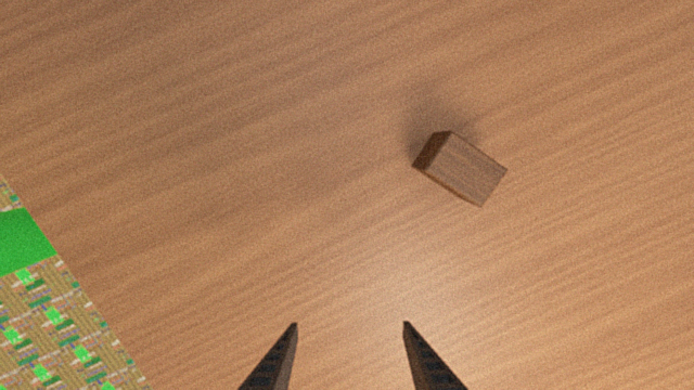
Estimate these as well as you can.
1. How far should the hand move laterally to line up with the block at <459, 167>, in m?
right by 0.068
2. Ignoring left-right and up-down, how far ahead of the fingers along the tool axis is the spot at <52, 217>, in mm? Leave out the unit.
56
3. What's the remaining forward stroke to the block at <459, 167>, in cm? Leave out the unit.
3.2
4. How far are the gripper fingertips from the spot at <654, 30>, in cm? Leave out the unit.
29.2
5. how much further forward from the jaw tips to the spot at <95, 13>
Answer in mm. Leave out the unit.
57
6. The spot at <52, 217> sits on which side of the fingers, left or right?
left
